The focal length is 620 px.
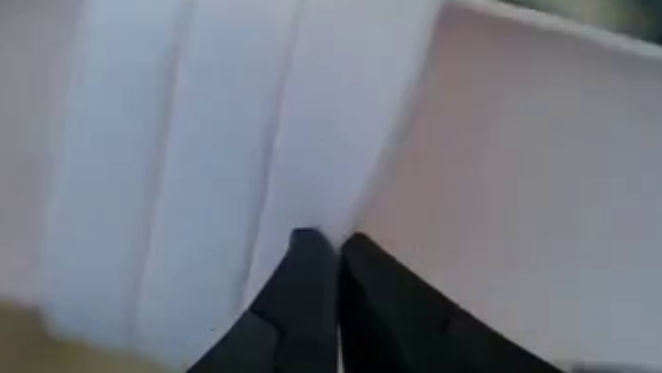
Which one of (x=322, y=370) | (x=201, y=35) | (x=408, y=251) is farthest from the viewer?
(x=408, y=251)

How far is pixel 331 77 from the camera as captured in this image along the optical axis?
0.397 ft

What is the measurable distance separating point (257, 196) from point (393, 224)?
44 mm

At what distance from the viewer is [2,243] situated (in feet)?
0.475

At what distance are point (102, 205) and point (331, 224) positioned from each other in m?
0.049

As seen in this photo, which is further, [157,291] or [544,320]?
[544,320]

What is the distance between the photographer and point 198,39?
12.2cm

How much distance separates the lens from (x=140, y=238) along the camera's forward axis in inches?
5.06

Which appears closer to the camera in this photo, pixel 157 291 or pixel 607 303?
pixel 157 291

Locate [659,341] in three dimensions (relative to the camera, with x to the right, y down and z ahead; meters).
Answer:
(0.088, 0.042, 0.177)

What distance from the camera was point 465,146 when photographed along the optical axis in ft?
0.520

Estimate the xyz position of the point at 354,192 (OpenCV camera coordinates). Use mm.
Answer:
(4, 1, 121)

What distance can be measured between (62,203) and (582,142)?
129 mm

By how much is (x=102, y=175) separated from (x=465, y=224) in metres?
0.091

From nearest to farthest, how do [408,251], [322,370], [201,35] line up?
1. [322,370]
2. [201,35]
3. [408,251]

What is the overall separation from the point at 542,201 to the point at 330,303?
105mm

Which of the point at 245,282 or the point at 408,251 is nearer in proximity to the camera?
the point at 245,282

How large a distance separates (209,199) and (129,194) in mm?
18

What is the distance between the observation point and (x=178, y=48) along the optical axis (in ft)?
0.403

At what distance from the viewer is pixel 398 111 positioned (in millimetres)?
120

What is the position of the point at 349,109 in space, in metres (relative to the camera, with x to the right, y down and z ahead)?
(0.003, -0.015, 0.121)

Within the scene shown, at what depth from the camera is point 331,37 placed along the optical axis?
0.121m

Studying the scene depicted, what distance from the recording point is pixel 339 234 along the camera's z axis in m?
0.121
